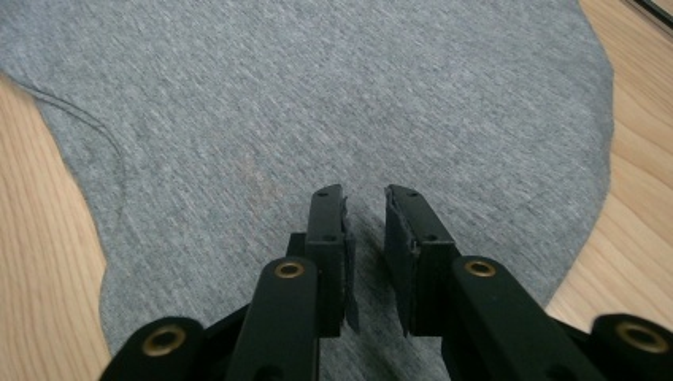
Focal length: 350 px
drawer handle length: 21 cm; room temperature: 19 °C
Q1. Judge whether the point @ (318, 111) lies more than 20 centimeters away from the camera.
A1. Nope

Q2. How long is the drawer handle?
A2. 21 cm

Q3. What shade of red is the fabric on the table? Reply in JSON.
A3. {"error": "the fabric is not red", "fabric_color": "gray"}

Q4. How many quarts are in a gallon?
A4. There are 4 quarts in a gallon.

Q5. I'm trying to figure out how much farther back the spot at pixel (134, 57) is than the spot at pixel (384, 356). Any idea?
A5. by 4.9 centimeters

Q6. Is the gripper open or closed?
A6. Slightly open

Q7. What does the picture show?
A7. A black two-fingered gripper is over a piece of heathered gray fabric lying on a light wood-grain surface.

